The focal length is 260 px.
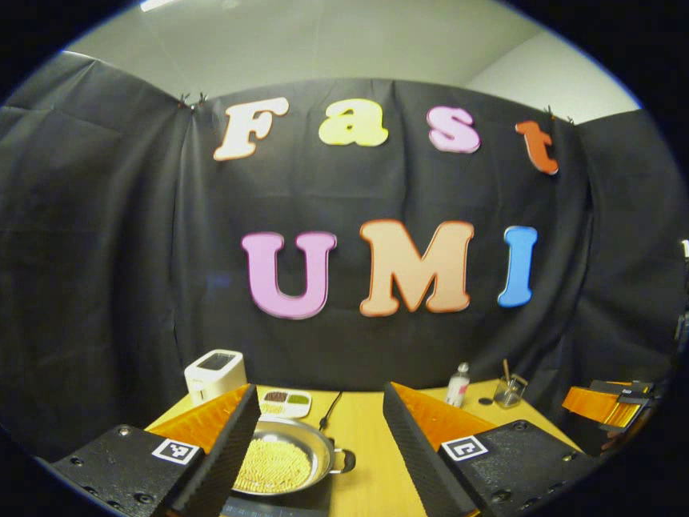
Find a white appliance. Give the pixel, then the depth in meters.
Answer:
[214,374], 0.533 meters

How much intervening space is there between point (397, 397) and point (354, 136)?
81.9 cm

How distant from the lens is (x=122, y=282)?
558mm

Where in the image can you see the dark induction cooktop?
[286, 513]

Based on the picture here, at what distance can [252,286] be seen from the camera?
2.442 ft

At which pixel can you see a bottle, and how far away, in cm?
(459, 385), 56.2 cm

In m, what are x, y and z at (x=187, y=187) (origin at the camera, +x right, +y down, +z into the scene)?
(-0.556, -0.302, 0.764)

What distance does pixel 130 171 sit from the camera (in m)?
0.572

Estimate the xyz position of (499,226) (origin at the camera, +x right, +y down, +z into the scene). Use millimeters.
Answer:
(495, -122, 699)

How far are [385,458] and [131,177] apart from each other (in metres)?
1.153

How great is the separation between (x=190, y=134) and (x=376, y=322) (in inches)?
41.63

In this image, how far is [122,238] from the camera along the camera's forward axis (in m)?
0.566

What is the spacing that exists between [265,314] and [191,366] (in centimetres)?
29.4

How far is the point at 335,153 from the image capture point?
2.433ft

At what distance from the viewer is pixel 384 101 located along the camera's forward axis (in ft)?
2.390

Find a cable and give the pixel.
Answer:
(326, 417)

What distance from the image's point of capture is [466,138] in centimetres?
70.3

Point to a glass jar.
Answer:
(509, 390)

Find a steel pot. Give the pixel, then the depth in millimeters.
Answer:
[282, 461], 333 millimeters

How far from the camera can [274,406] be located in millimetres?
598

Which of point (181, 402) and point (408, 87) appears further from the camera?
point (408, 87)
